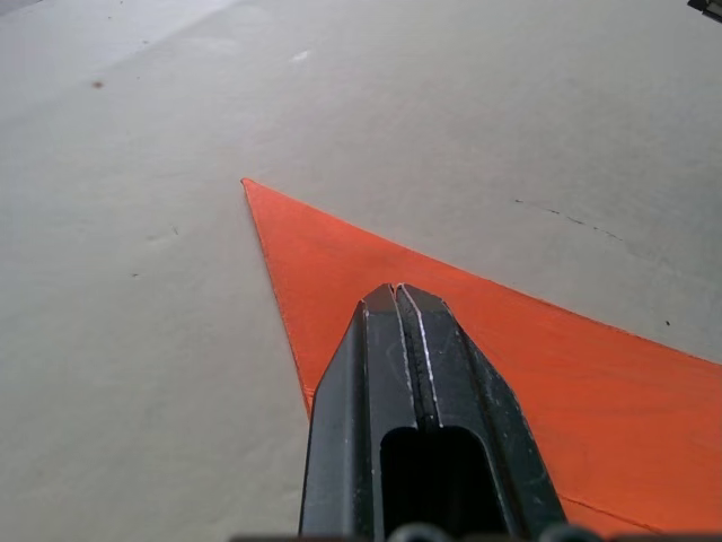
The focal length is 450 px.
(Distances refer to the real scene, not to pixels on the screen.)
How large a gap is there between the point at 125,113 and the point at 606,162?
0.161m

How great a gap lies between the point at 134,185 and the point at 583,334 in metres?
0.128

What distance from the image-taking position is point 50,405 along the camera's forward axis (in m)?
0.092

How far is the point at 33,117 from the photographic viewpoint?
14.4 centimetres

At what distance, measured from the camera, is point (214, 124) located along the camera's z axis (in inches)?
5.75

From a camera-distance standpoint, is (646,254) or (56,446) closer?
(56,446)

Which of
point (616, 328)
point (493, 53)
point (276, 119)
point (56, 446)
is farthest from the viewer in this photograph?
point (493, 53)

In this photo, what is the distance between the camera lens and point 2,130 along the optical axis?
0.139 m

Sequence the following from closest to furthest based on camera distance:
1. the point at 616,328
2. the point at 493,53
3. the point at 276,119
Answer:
the point at 616,328, the point at 276,119, the point at 493,53

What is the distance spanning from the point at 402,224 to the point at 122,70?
12.2 cm

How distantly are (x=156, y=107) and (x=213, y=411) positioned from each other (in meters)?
0.109

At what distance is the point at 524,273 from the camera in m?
0.118

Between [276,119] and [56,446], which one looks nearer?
[56,446]

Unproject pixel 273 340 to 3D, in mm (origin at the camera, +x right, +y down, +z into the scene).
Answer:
(-20, 16, 102)

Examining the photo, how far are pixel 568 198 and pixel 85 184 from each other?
144mm

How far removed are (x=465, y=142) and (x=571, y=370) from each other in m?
0.082

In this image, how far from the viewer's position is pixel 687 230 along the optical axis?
5.11 inches

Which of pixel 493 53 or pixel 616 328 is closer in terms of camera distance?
pixel 616 328

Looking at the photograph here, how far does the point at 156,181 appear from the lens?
0.130 meters

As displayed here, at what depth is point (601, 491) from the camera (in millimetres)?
84

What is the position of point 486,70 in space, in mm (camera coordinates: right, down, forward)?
(49, -78, 172)

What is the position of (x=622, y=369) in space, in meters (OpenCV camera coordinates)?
(0.059, 0.023, 0.100)

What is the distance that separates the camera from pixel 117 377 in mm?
96
